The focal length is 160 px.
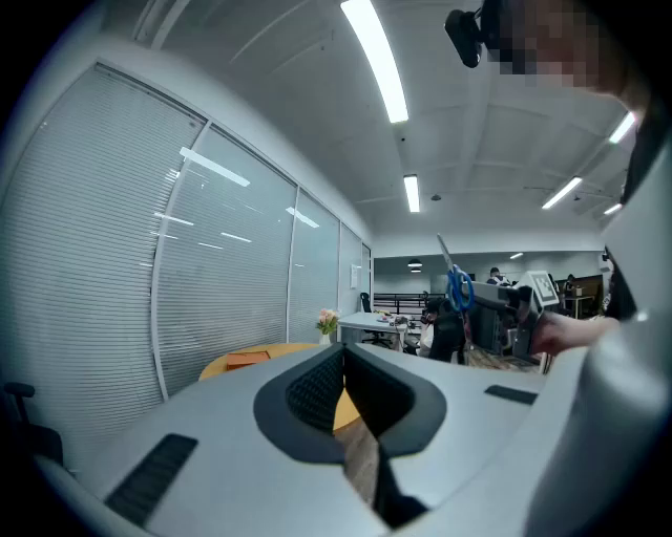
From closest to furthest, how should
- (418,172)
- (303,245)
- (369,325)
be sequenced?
(303,245) → (369,325) → (418,172)

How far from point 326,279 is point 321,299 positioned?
0.948 ft

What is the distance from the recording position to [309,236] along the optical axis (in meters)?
1.874

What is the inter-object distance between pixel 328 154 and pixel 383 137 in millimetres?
932

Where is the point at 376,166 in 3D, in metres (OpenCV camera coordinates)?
(0.727, -1.954, 2.721)

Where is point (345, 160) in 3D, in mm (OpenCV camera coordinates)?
(135, -1987, 2639)

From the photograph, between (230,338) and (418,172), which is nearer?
(230,338)

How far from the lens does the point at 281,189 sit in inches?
57.77

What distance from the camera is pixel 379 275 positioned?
6.335 meters

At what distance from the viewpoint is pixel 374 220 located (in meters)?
4.586

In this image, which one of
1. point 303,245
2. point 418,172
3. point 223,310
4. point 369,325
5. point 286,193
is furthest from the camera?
point 418,172

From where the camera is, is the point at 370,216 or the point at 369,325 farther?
the point at 370,216

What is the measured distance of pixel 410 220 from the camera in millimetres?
4137

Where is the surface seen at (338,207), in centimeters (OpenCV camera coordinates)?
(-0.2, -100.9, 256.6)

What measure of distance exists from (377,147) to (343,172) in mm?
814

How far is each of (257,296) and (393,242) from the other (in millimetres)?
3874

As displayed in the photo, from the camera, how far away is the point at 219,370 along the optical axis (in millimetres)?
669

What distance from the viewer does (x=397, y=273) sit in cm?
606.1

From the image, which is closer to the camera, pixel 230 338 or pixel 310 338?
pixel 230 338

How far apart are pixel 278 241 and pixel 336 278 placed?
122.0 cm

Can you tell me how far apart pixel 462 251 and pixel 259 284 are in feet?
14.674

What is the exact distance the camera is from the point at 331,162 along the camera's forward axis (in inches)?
93.25

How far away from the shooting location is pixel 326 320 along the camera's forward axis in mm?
878
